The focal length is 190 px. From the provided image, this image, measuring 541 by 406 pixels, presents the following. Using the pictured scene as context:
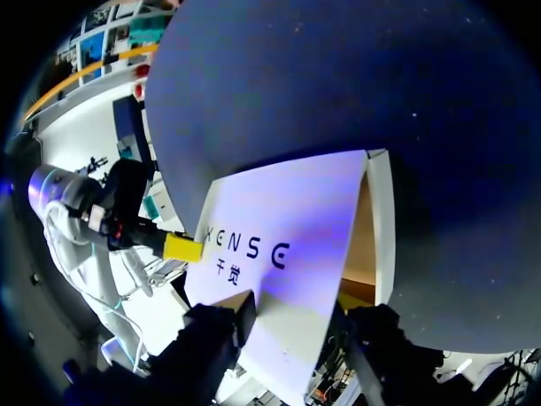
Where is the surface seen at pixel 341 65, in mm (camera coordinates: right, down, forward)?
(49, -105, 103)

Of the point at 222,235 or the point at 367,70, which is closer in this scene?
the point at 367,70

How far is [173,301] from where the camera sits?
272.8 cm

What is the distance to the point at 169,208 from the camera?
2490 millimetres

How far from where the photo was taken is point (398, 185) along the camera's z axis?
0.371 feet

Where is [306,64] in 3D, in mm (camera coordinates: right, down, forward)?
(26, -117, 121)

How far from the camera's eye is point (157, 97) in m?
0.398

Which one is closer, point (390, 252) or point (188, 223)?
point (390, 252)

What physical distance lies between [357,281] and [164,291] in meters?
3.538

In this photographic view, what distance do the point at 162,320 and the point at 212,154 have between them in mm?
3704

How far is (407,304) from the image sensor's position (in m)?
0.136

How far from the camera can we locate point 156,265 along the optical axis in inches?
64.92

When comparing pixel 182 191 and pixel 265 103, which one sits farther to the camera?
pixel 182 191

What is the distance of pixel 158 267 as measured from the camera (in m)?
1.644

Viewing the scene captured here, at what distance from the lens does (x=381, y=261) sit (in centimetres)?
10.4

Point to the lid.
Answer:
(275, 216)

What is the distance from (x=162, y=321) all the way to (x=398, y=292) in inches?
151.08

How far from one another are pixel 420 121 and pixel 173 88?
426 mm
